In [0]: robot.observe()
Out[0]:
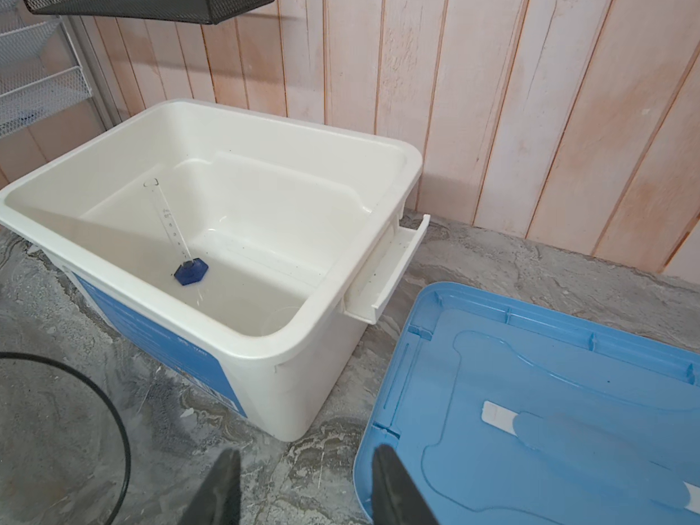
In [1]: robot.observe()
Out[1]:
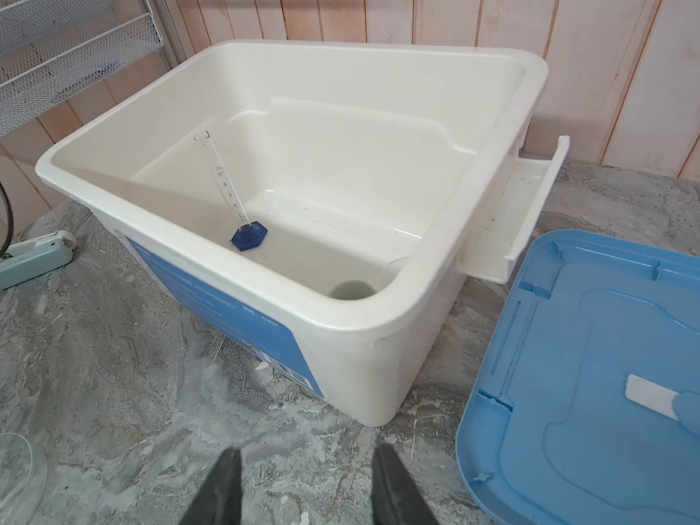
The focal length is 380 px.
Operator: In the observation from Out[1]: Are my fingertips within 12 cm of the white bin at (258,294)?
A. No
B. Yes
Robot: B.
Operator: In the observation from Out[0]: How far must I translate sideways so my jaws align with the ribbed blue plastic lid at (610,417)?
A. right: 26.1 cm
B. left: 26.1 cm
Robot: A.
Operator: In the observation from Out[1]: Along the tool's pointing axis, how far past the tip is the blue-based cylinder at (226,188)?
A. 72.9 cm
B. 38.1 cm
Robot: B.
